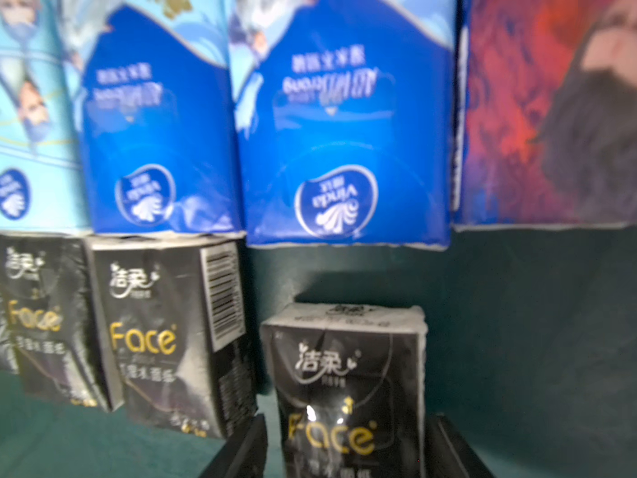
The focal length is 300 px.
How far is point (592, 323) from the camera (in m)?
0.09
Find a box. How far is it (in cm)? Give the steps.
Pixel: (342, 72)
Edge pixels: (235, 124), (452, 124)
Span in pixels = 452 - 235 = 217 px
Real span ≈ 5.0 cm
Depth = focal length · real span / span in pixels = 300 · 5.0 / 217 = 6.9 cm
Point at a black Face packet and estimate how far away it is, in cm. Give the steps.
Pixel: (345, 354)
Edge pixels: (280, 421), (423, 424)
Span in pixels = √((423 - 280)² + (424 - 421)²) = 143 px
Real span ≈ 4.0 cm
Depth = focal length · real span / span in pixels = 300 · 4.0 / 143 = 8.4 cm
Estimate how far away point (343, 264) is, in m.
0.10
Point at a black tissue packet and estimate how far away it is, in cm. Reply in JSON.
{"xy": [41, 264], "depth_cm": 10.2}
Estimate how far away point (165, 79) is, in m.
0.07
